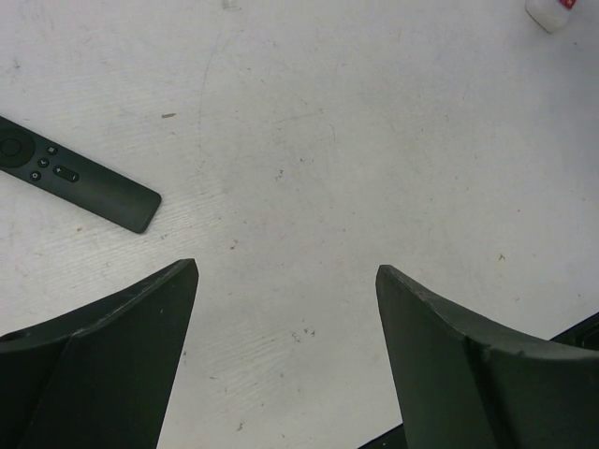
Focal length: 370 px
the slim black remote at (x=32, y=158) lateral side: Left
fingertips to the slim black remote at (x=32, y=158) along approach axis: 13.8 centimeters
